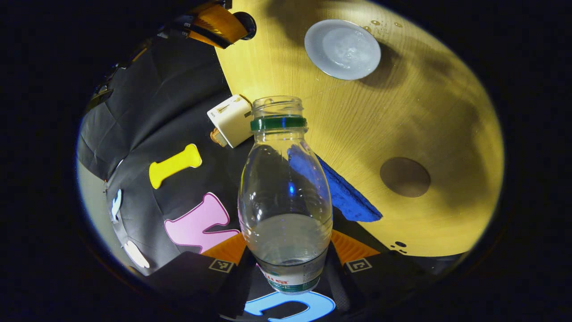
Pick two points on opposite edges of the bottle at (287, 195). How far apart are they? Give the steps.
True size ≈ 5.5 cm
Endpoints: (238, 195), (330, 195)
Size in the image = 330 − 238 = 92 px
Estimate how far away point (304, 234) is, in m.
0.07
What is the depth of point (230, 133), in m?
0.50
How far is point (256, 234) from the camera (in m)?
0.07
